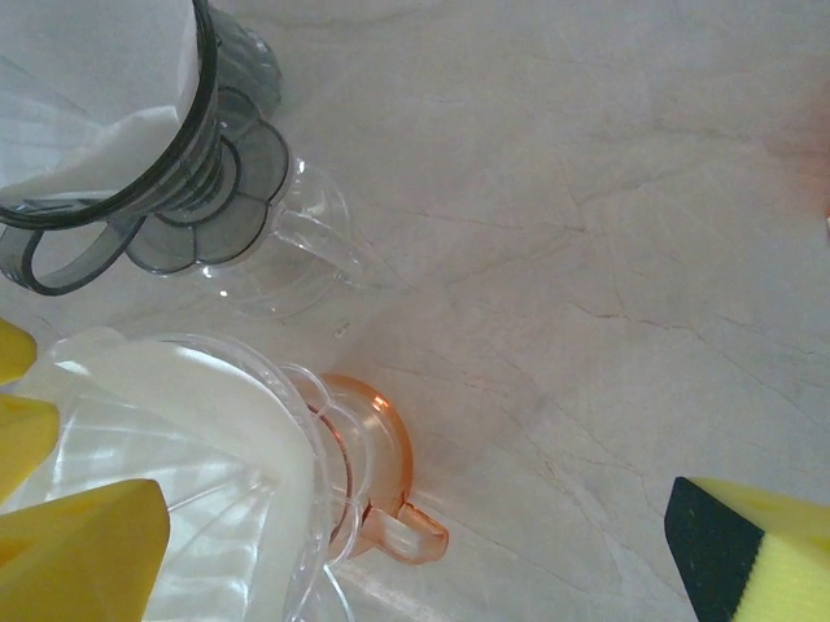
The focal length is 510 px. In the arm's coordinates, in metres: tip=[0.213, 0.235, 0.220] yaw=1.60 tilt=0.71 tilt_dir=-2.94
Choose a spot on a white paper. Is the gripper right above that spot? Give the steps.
White paper: pixel (99, 74)
Going straight down, the gripper lands at: (468, 457)
Offset right in the image ~ -0.101 m
Offset up in the image ~ 0.122 m
Image right, in the arm's axes = (cos(yaw), sin(yaw)) = (cos(1.60), sin(1.60)) = (-0.029, 1.000)
Image up, in the arm's axes = (-sin(yaw), cos(yaw)) = (-1.000, -0.029)
Move = offset right * image right + offset up * image up = -0.101 * (-0.029, 1.000) + 0.122 * (-1.000, -0.029) = (-0.119, -0.105) m
Target = tip + move = (0.213, 0.235) + (-0.119, -0.105) = (0.094, 0.130) m
Distance to move = sqrt((-0.119)**2 + (-0.105)**2) = 0.159 m
Lined up (within 0.02 m)? 0.159 >= 0.02, so no
